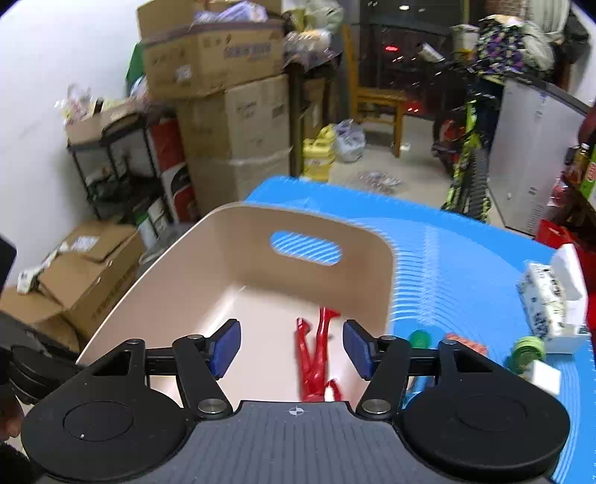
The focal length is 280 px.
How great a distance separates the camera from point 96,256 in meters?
0.742

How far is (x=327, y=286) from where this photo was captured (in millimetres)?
322

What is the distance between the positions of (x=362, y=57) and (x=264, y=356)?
272.2 cm

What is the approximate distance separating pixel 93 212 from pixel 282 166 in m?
0.887

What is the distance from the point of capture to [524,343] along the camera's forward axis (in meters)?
0.236

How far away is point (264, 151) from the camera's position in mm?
1019

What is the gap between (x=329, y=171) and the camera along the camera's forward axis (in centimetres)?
147.7

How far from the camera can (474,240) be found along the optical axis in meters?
0.429

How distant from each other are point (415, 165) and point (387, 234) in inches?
59.92

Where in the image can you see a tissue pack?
(548, 302)

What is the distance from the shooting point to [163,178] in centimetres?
96.4

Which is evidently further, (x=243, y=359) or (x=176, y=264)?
(x=243, y=359)

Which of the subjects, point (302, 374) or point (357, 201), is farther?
point (357, 201)

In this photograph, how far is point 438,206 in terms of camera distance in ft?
4.359

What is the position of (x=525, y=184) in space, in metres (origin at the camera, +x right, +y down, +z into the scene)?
(1.142, -0.386, 1.013)

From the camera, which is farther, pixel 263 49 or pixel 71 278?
pixel 263 49

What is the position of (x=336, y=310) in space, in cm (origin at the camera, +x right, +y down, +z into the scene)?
(4.7, 5.9, 32.9)

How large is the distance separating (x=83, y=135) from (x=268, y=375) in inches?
37.78

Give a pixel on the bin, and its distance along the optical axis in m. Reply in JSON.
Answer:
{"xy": [231, 223], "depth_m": 0.309}
